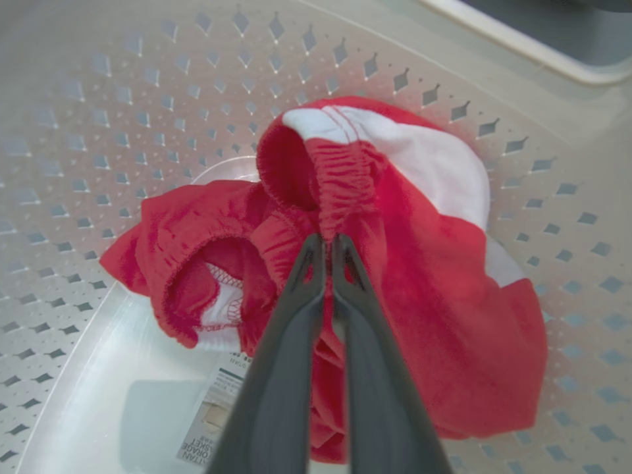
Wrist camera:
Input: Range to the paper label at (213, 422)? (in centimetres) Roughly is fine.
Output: Maybe 18 centimetres.
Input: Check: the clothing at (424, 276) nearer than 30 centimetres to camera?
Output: Yes
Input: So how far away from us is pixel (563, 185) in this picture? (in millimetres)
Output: It's roughly 119 millimetres from the lens.
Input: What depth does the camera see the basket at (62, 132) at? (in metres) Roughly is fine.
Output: Somewhere near 0.11 metres.
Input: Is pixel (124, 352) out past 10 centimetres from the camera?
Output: Yes
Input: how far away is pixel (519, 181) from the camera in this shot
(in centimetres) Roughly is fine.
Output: Approximately 13 centimetres.
